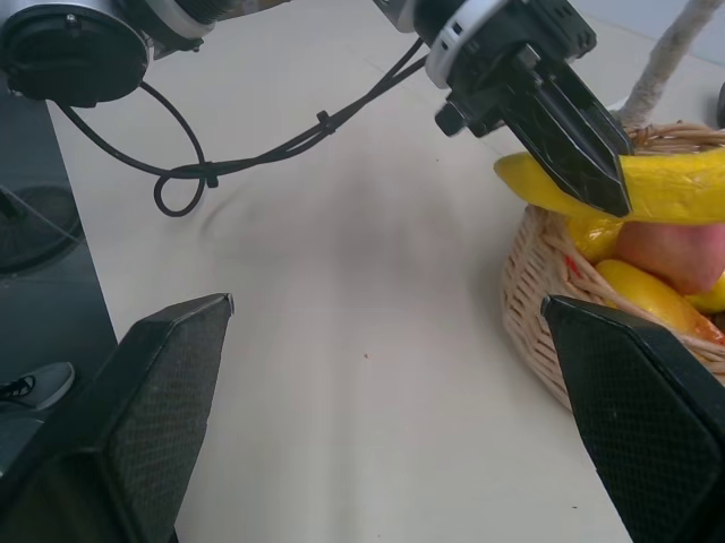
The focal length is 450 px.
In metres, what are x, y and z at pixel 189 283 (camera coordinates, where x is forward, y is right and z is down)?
(0.342, -0.128, 0.009)

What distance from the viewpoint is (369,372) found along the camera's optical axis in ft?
0.97

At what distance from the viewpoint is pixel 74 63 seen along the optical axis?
9.15 inches

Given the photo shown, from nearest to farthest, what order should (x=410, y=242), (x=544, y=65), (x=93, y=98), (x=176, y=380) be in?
(x=176, y=380) < (x=544, y=65) < (x=93, y=98) < (x=410, y=242)

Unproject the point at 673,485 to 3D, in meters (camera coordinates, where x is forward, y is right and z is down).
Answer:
(0.061, 0.044, 0.030)

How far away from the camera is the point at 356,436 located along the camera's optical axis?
0.27 metres

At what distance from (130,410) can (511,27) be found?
19.9 cm

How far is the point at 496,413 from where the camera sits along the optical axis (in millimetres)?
276

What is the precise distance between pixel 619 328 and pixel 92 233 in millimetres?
407

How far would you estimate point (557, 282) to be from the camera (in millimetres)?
242

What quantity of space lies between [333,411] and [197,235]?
19.2 centimetres

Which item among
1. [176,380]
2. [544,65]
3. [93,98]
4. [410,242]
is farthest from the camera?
[410,242]

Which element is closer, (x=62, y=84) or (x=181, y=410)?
(x=181, y=410)

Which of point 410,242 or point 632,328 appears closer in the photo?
point 632,328

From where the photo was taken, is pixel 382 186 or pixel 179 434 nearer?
pixel 179 434

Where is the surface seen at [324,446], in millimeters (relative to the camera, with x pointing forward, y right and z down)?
(267, -19, 105)

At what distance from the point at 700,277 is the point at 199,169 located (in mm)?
354

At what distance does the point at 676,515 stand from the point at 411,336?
0.820ft

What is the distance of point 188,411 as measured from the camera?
7.6 centimetres

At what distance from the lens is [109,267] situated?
13.91 inches

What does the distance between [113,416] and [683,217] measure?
0.22 m

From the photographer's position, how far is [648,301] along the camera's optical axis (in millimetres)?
253

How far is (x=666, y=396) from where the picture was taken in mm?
63
